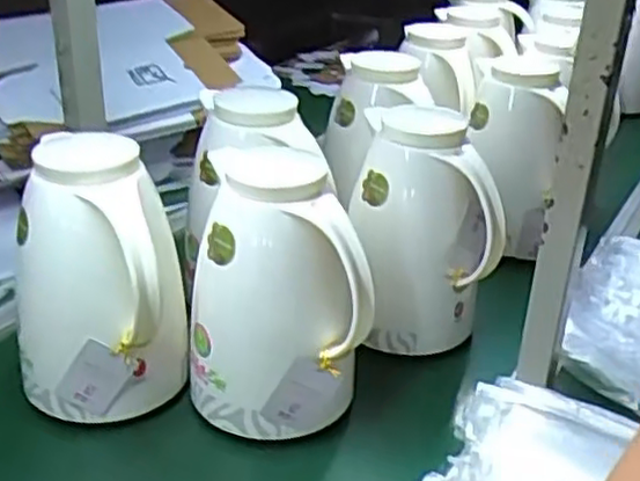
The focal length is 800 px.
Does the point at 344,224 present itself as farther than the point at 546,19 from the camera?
No

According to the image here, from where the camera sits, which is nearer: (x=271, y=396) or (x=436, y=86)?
(x=271, y=396)

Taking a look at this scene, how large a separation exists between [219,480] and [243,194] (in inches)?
10.35

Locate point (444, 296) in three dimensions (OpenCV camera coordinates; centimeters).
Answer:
(13.6, 6.1, 86.9)

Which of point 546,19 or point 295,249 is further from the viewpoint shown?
point 546,19

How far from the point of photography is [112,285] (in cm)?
69.7

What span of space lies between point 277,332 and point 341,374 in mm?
72

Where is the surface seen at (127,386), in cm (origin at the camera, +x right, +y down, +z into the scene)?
(-18.0, 13.7, 75.1)

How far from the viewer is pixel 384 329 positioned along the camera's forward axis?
2.865ft

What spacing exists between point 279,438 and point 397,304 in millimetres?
207

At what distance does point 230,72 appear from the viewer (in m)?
1.283

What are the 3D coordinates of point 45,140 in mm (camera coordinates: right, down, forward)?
(-256, -93, 753)

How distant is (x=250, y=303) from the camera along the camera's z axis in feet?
2.302

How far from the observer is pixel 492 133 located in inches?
43.65

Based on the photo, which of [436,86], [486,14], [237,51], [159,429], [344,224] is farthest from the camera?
[486,14]

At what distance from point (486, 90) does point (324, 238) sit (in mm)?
514

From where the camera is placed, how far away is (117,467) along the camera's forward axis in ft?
2.401

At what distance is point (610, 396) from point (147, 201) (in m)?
0.513

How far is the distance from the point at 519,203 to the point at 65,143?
706mm

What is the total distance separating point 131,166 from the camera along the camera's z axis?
2.309 ft

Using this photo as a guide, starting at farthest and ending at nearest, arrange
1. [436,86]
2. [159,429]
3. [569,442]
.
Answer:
[436,86] > [159,429] > [569,442]

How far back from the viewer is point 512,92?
104.7 centimetres

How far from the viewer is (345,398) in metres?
0.737
